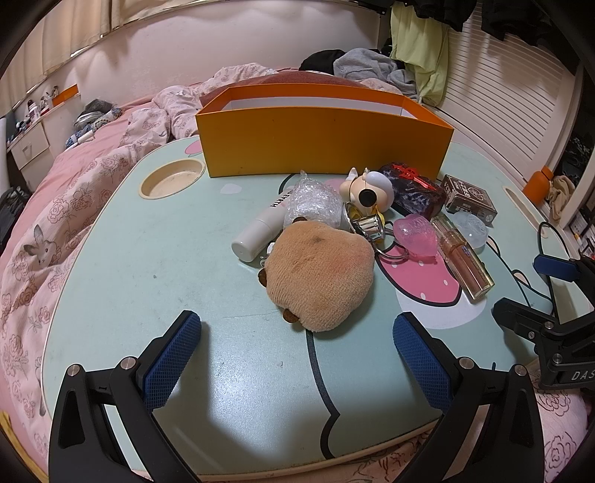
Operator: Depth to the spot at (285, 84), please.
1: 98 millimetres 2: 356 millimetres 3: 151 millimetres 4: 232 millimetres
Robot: 4
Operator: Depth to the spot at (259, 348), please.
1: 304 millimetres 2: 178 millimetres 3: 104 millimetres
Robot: 3
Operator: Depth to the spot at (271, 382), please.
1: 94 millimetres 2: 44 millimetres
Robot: 1
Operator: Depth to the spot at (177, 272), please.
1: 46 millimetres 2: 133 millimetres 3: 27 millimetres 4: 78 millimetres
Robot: 2
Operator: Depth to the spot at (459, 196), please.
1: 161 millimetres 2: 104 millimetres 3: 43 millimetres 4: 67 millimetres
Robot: 1
